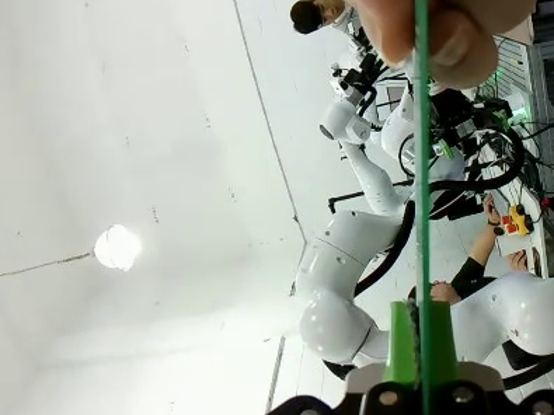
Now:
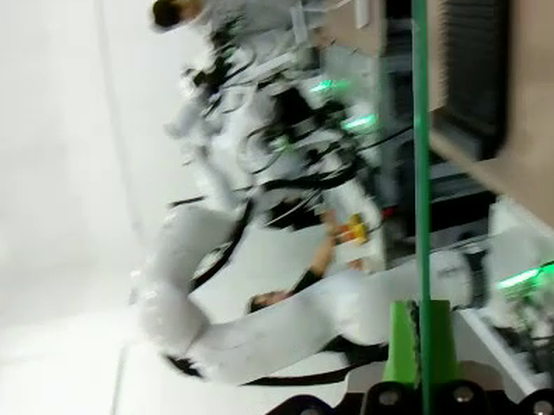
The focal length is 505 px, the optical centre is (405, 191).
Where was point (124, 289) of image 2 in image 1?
[283, 280]
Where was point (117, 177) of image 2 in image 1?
[271, 174]
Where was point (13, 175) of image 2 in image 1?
[166, 178]
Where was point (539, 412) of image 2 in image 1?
on the gripper
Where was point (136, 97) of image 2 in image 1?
[286, 96]
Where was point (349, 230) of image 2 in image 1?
[511, 222]
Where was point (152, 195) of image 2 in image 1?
[309, 187]
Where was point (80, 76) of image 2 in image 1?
[227, 80]
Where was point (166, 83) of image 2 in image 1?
[315, 81]
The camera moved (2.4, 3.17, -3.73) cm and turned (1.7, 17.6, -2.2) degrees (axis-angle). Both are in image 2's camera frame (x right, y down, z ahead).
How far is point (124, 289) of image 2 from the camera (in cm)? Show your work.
In image 1: (283, 280)
Lens distortion: too large to triangulate
Estimated depth ≈ 437.4 cm
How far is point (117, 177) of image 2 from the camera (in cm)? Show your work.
In image 1: (271, 174)
Lens distortion: too large to triangulate
Estimated depth ≈ 462.1 cm
